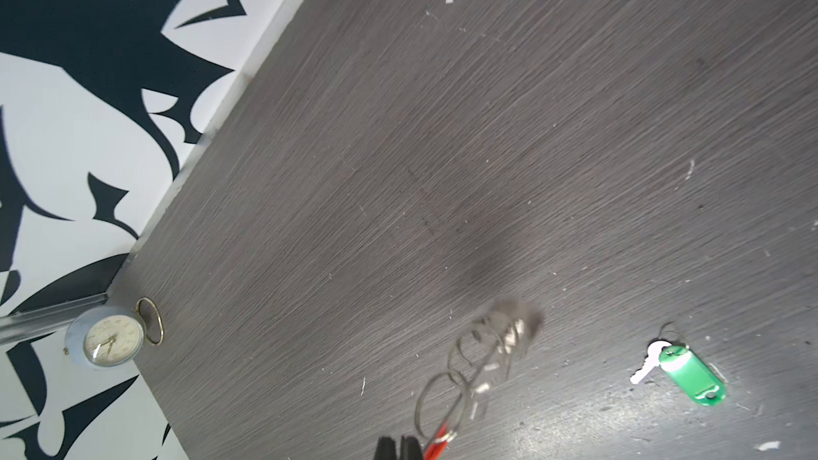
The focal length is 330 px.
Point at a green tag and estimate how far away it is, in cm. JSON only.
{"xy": [681, 363], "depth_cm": 24.6}
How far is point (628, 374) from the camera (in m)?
0.26
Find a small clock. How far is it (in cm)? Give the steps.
Pixel: (107, 334)
Endpoints: (105, 305), (120, 364)
Size in pixels = sqrt((120 - 105)^2 + (364 - 305)^2) = 61 px
Physical size ≈ 8.6 cm
Depth = focal length * physical size / size in pixels = 330 * 8.6 / 61 = 46.5 cm
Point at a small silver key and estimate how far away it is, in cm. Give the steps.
Pixel: (651, 363)
Endpoints: (637, 383), (662, 341)
Size in pixels = sqrt((662 - 637)^2 + (383 - 341)^2) = 49 px
Physical size ≈ 3.7 cm
Depth = focal length * physical size / size in pixels = 330 * 3.7 / 49 = 24.9 cm
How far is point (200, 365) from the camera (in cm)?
51.3
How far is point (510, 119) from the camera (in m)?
0.26
